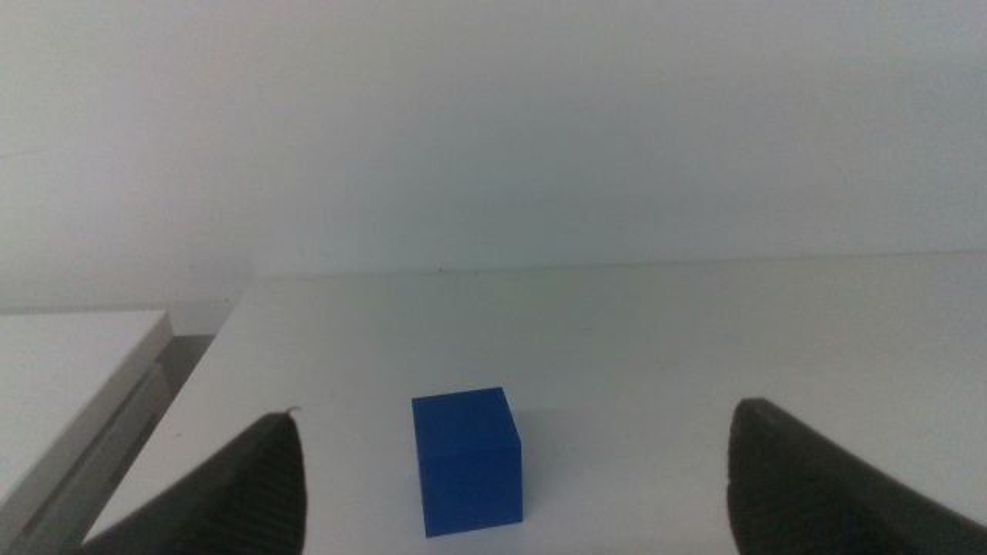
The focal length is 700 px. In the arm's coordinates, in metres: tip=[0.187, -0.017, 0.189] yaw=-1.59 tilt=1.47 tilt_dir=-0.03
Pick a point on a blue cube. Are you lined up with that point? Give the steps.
Blue cube: pixel (466, 461)
Going straight down, the gripper lands: below the image
Offset right in the image ≈ -0.013 m
Offset up in the image ≈ 0.162 m
Image right, in the arm's axes = (cos(yaw), sin(yaw)) = (cos(-1.59), sin(-1.59)) = (-0.019, -1.000)
Image up, in the arm's axes = (-sin(yaw), cos(yaw)) = (1.000, -0.019)
Move = offset right × image right + offset up × image up = -0.013 × (-0.019, -1.000) + 0.162 × (1.000, -0.019) = (0.162, 0.010) m
Goal = tip + move = (0.187, -0.017) + (0.162, 0.010) = (0.349, -0.007) m
Distance to move = √(0.162² + 0.010²) = 0.162 m
Lined up (within 0.02 m)? 0.162 ≥ 0.02, so no
